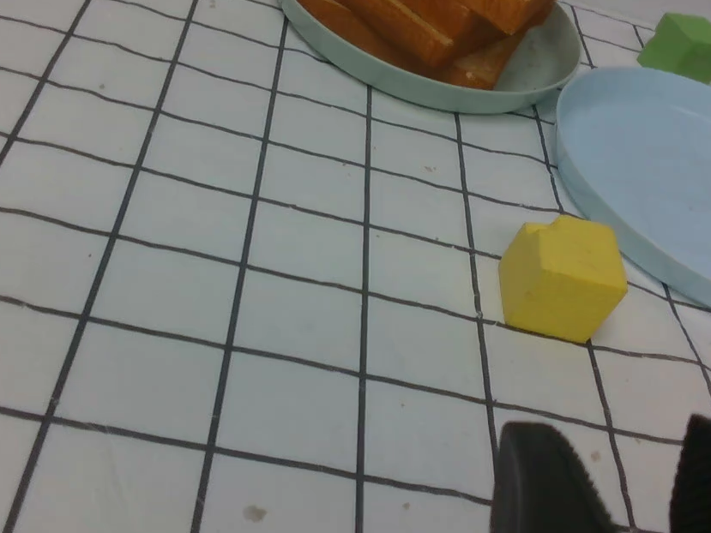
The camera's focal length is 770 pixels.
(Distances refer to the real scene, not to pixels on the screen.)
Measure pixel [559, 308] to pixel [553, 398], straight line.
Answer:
3.5 centimeters
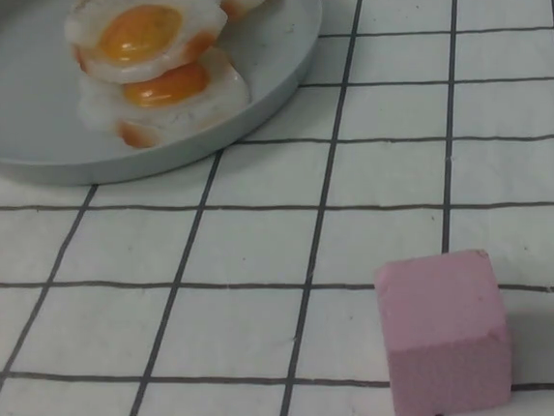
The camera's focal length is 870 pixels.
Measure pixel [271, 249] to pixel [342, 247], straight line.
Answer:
2.7 centimeters
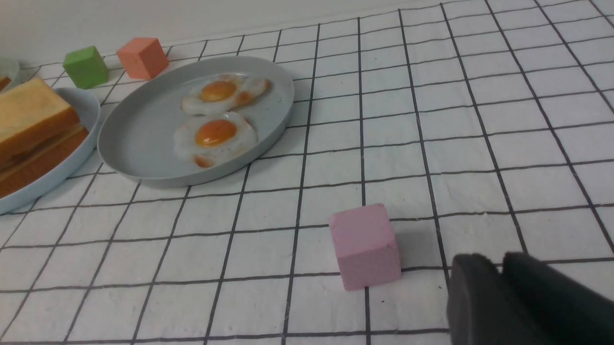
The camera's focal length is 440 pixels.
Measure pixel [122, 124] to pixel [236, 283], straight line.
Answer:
23.8 centimeters
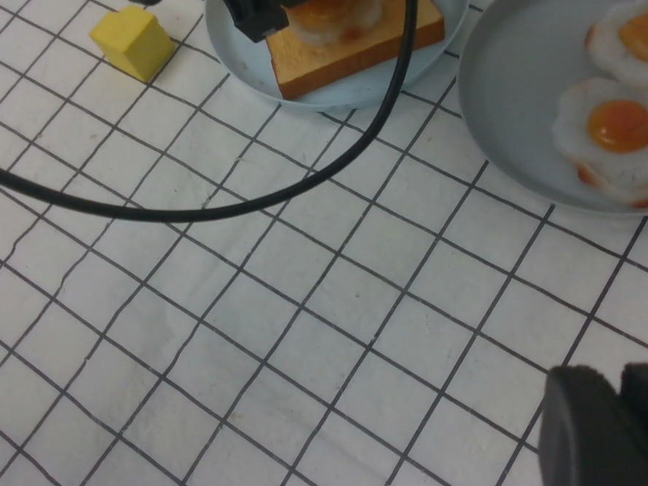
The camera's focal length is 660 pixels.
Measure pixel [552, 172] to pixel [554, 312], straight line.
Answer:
8.8 centimeters
